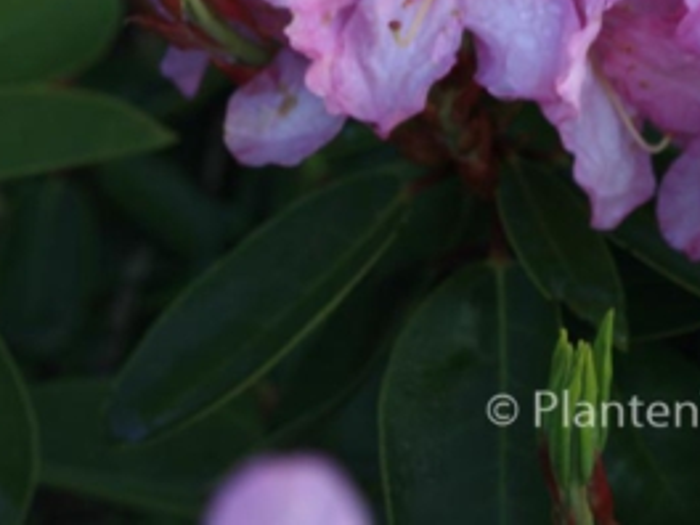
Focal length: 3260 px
Camera-to-green leaf at pixel [255, 306] range?
(a) 122 cm (b) 203 cm (c) 74 cm (d) 335 cm
c
